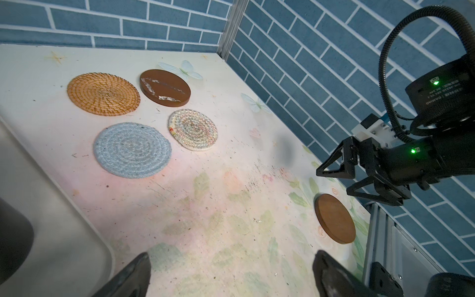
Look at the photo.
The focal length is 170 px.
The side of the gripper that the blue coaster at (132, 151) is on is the left.
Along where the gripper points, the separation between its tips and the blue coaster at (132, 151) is 7.4 in.
